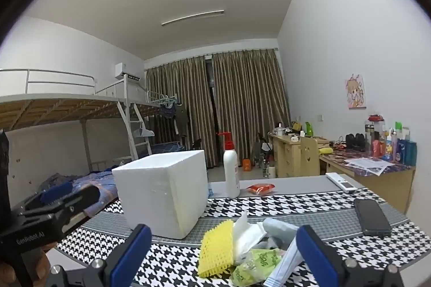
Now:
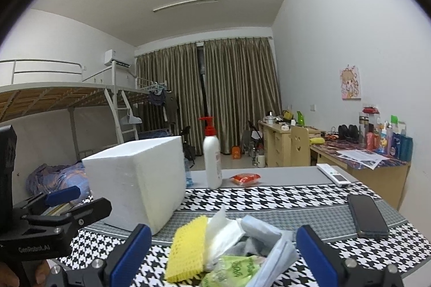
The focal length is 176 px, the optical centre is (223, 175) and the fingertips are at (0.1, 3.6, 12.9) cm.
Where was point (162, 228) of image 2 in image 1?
[189, 233]
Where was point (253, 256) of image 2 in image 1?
[276, 249]
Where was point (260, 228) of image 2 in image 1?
[281, 226]
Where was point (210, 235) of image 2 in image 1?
[236, 235]
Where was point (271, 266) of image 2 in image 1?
[291, 256]
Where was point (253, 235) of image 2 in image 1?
[274, 235]
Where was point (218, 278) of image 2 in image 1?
[248, 267]
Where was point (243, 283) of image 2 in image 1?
[269, 271]
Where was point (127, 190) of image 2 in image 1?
[160, 199]
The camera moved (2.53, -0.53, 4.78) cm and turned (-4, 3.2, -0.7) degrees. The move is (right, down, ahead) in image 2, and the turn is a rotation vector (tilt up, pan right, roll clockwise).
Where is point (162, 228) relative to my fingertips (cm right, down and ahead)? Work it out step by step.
Same point in image 1: (189, 233)
Lens distortion: too large to triangulate
Estimated depth ≈ 33.1 cm
Right of the camera ≈ -12.4 cm
Down from the camera ≈ 10.8 cm
From the fingertips = (right, down, depth) - fingertips = (-12.4, 10.8, 33.1) - (0.1, 3.6, 12.9) = (-12.5, 7.2, 20.2) cm
Is that point where the fingertips would close? no
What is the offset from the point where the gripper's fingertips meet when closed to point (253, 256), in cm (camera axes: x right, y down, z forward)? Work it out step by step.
Same point in image 1: (276, 249)
Lens distortion: large, but it has little effect on this depth
Without the rotation = (276, 249) rotated by (4, -3.2, 0.7) degrees = (263, 235)
Disparity in y = 235 - 256 = -21 px
Pixels from centre = 235 - 175 = 60 px
Depth = (focal length · move down - pixels from centre · move ahead) / disparity = (176 · (-0.53) - 60 · 4.78) / (-21) = (-93.28 - 286.8) / (-21) = -380.08 / (-21) = 18.1 cm
Right of the camera ≈ 3.4 cm
Down from the camera ≈ 9.2 cm
From the fingertips = (right, down, depth) - fingertips = (3.4, 9.2, 18.1) - (0.1, 3.6, 12.9) = (3.3, 5.6, 5.2) cm
Is that point where the fingertips would close? no
